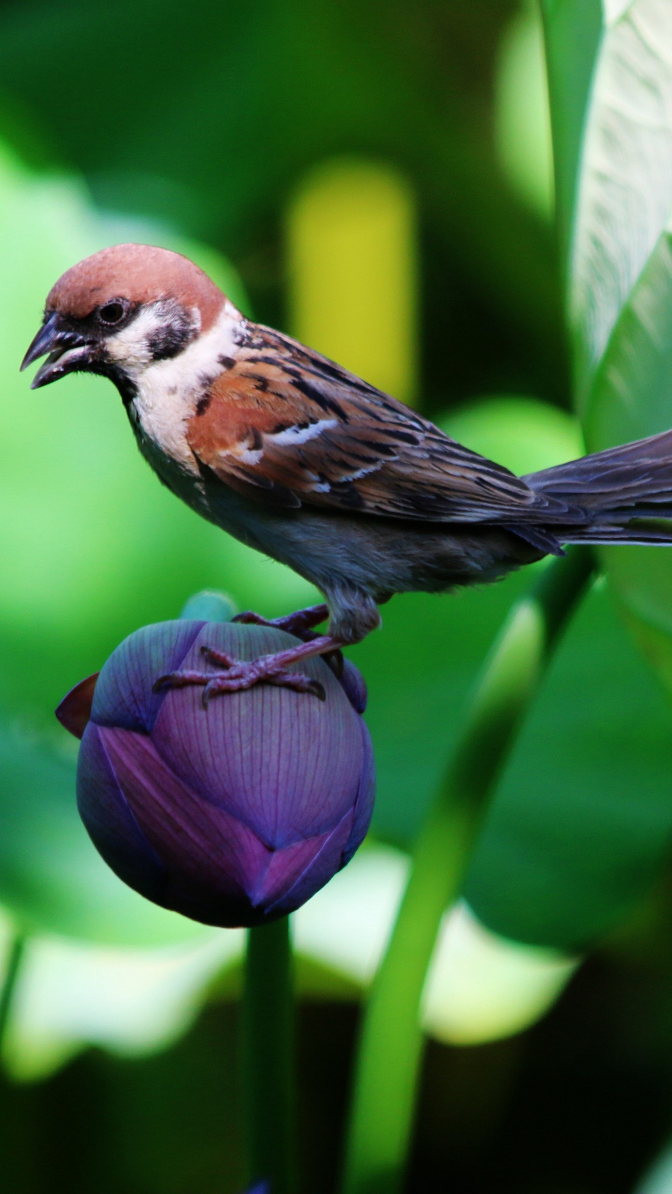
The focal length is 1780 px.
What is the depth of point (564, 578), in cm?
37.4
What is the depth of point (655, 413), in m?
0.398
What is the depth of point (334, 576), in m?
0.376
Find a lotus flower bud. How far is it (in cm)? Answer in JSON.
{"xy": [220, 775], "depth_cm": 30.7}
